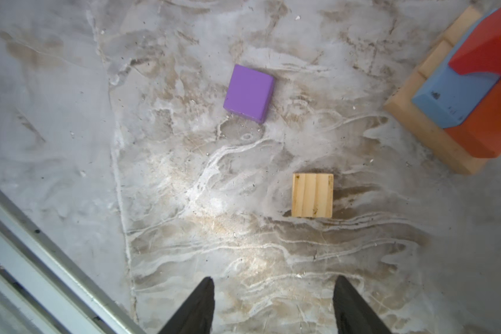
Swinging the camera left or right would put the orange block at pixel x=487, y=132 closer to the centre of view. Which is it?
right
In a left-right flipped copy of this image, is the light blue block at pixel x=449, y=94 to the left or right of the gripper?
left
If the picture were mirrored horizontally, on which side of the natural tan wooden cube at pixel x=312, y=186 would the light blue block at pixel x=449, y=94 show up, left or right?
left
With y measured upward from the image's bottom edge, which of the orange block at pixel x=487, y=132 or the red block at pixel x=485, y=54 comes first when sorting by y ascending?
the orange block
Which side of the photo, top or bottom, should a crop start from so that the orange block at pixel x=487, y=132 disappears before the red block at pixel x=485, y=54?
bottom
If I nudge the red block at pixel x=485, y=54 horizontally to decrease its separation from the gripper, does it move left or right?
left
